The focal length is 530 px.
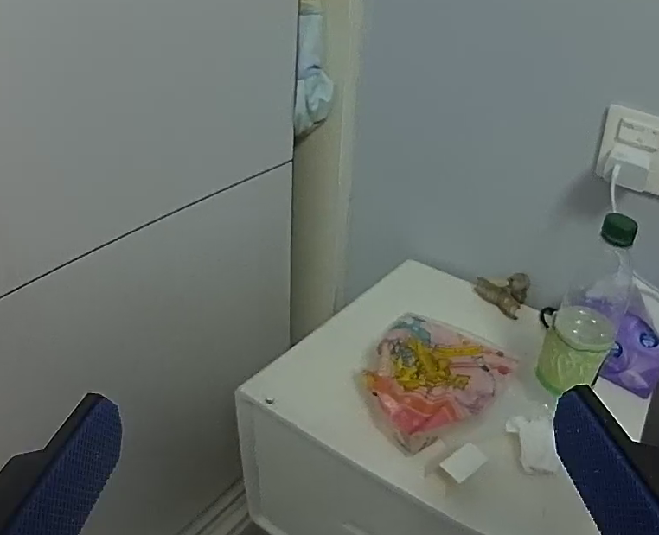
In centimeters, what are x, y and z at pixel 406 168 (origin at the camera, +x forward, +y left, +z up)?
(68.8, -10.2, 12.9)

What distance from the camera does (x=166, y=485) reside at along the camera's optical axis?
0.699 m

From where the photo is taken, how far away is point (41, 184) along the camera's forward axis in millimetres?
394

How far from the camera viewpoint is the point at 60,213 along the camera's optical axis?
420mm

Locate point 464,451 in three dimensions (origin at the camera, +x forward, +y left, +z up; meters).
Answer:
(0.413, -0.111, -0.153)

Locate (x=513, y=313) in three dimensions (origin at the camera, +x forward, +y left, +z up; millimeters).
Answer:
(605, -218, -55)

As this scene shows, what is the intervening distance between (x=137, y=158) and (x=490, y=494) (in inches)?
17.18

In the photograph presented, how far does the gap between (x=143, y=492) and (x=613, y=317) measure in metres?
0.617

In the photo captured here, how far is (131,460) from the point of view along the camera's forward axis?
2.009 feet

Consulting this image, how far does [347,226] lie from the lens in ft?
2.582

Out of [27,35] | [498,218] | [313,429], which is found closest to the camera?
[27,35]

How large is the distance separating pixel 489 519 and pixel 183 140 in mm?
452

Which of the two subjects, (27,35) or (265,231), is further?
(265,231)

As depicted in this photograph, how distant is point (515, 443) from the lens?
0.446 meters

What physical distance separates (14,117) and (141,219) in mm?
180

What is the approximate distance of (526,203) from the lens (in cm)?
61.1

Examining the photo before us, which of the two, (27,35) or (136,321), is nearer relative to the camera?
(27,35)

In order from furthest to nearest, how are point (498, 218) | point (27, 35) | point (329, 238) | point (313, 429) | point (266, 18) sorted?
point (329, 238) → point (498, 218) → point (266, 18) → point (313, 429) → point (27, 35)

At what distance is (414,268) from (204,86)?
355 millimetres

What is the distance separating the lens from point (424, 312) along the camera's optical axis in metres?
0.615

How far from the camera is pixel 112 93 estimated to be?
0.421 metres

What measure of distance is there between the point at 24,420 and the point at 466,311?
19.75 inches
